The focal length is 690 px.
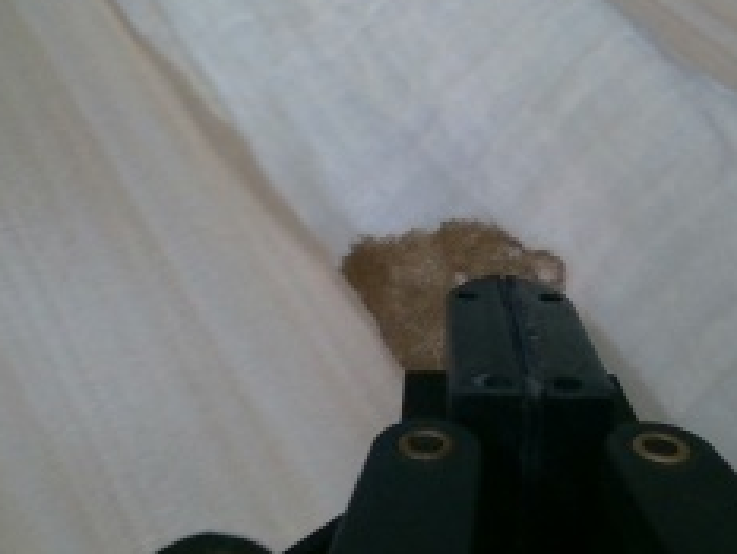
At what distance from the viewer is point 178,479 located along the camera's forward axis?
11.8 cm

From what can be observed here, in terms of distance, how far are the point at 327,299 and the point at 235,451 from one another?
3.0 cm

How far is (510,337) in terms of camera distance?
0.08 metres

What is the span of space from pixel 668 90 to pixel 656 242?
0.109ft

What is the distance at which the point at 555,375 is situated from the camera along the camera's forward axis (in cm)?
7.4

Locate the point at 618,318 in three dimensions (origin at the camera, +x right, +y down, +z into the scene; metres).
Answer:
(0.043, 0.007, 0.115)

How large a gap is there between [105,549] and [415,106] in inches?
3.86

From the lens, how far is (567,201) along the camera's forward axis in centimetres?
12.6

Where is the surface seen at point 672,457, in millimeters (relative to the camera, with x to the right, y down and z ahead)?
(29, 17, 64)

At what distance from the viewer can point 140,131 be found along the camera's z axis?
150mm

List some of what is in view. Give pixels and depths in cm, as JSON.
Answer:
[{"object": "cloth", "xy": [476, 93], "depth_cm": 13.9}]

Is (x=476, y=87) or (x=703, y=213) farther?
(x=476, y=87)

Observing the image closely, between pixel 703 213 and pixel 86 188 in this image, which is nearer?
pixel 703 213

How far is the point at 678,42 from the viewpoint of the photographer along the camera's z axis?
0.14 m

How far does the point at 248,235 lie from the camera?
0.442 feet

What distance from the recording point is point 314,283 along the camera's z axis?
0.420 ft

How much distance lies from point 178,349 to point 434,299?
2.06 inches

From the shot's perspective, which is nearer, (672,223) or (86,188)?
(672,223)
